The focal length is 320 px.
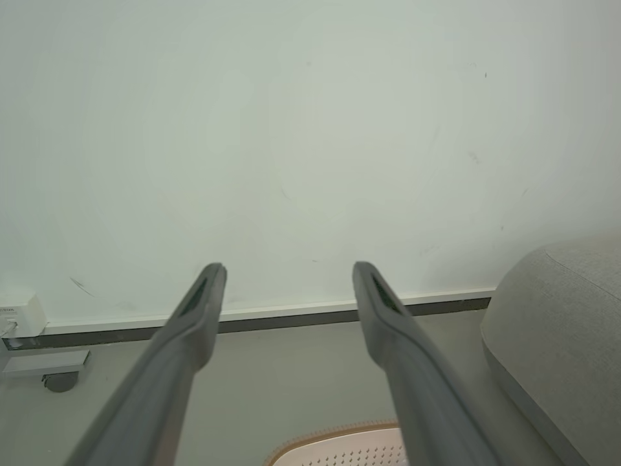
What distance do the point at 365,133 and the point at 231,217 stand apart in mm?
325

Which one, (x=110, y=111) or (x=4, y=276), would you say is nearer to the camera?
(x=110, y=111)

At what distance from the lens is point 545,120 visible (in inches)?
28.58

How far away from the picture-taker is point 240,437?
55.6 cm

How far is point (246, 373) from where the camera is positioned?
0.688 m

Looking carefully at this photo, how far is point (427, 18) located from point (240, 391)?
80.8 centimetres

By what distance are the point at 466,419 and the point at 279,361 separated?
2.381 feet

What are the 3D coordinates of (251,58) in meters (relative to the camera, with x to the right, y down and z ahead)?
(-0.103, -0.306, 0.556)

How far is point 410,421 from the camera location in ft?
0.218

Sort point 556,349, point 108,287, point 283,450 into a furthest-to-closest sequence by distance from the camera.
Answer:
point 108,287
point 556,349
point 283,450

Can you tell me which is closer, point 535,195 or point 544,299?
point 544,299

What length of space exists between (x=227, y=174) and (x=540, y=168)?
719 mm

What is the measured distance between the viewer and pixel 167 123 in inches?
22.35

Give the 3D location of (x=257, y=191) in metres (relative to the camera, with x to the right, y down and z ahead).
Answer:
(-0.111, -0.087, 0.659)

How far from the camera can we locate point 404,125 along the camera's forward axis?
66.7 centimetres

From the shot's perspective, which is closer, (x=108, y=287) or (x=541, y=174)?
(x=108, y=287)

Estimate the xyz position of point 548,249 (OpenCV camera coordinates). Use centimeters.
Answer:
(42.1, 3.0, 58.7)

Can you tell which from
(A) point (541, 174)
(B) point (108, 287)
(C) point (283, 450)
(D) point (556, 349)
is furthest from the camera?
(A) point (541, 174)

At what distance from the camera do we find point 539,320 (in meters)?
0.542

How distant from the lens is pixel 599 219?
88.8cm

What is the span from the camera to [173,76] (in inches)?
21.27

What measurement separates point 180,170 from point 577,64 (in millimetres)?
843

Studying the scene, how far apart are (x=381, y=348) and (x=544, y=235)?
0.987 metres
